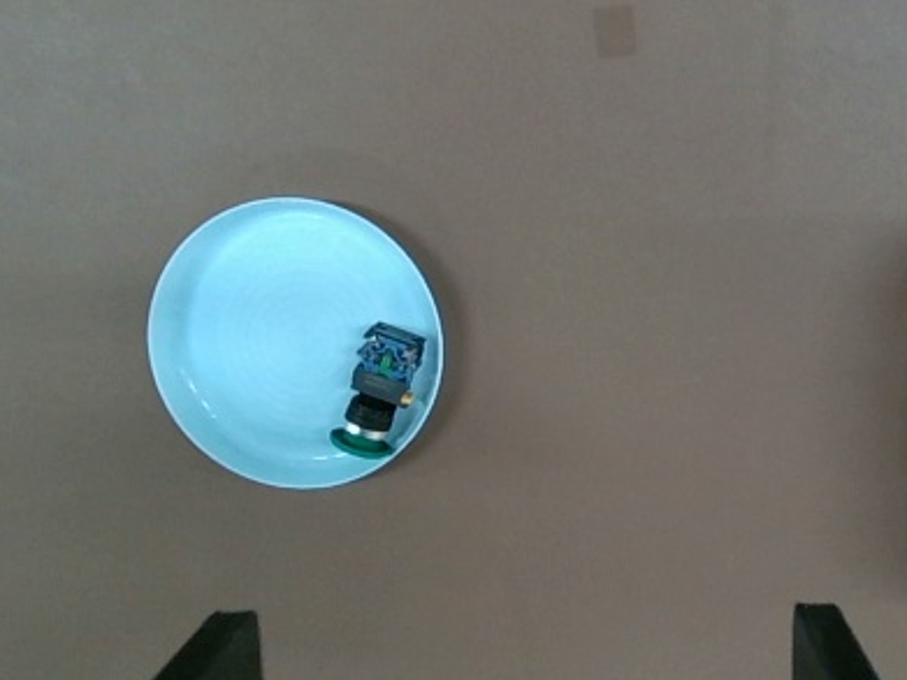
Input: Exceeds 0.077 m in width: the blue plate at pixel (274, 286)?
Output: Yes.
